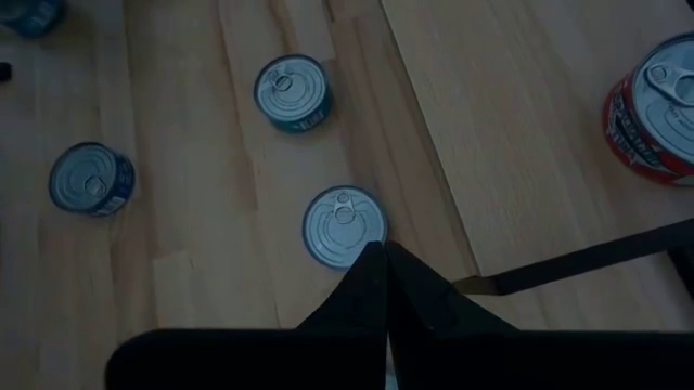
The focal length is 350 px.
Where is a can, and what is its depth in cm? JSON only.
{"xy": [344, 226], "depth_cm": 35.3}
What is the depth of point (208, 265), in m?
0.39
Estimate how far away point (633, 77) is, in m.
0.21
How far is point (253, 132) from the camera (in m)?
0.42
